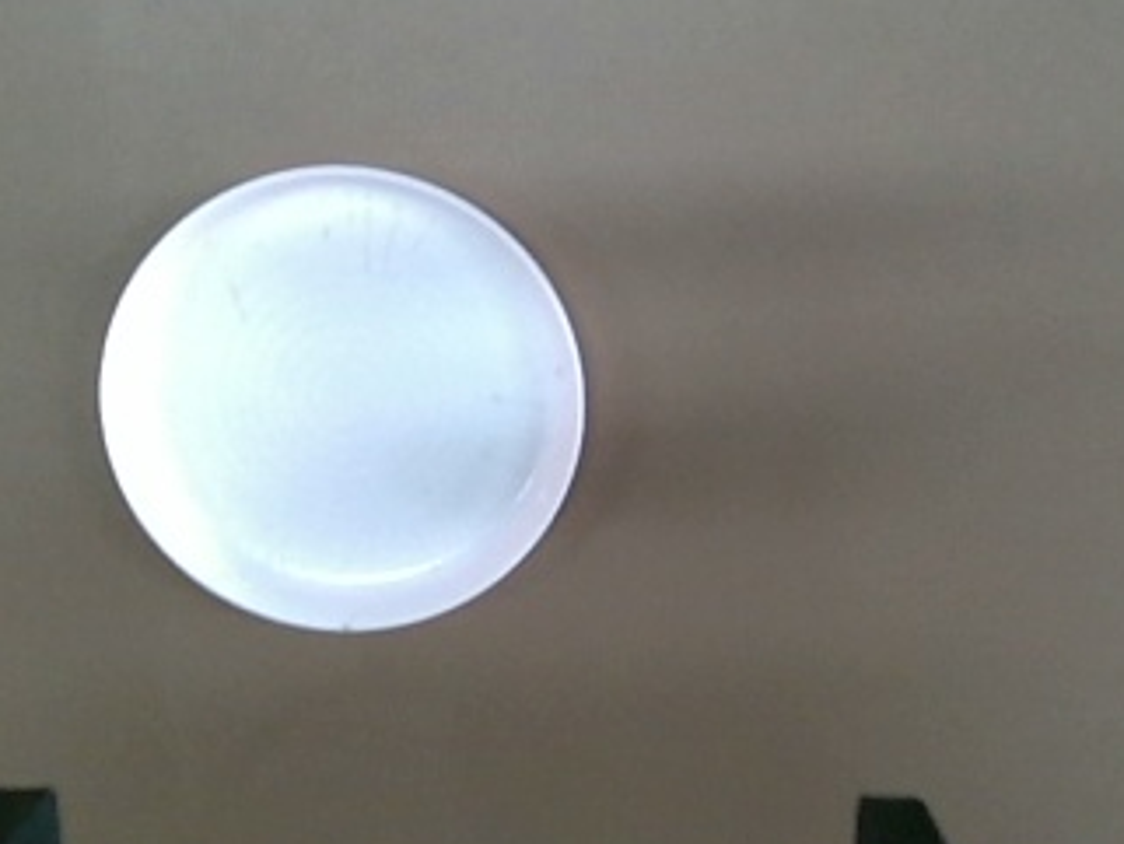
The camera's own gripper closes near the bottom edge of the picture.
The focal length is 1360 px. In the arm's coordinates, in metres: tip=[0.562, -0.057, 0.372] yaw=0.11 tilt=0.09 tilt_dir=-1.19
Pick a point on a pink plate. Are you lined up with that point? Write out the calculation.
Pink plate: pixel (337, 393)
Spot straight below the gripper: (501, 299)
Error right in the image ≈ -0.065 m
Error up in the image ≈ -0.037 m
Image right, in the arm's axes = (cos(yaw), sin(yaw)) = (cos(0.11), sin(0.11)) = (0.994, 0.110)
Image up, in the arm's axes = (-sin(yaw), cos(yaw)) = (-0.110, 0.994)
Move = error right × image right + error up × image up = -0.065 × (0.994, 0.110) + (-0.037) × (-0.110, 0.994) = (-0.061, -0.044) m
Goal = tip + move = (0.562, -0.057) + (-0.061, -0.044) = (0.501, -0.101) m
Length of the move = √((-0.061)² + (-0.044)²) = 0.075 m
Lined up (within 0.02 m)? 0.075 ≥ 0.02, so no
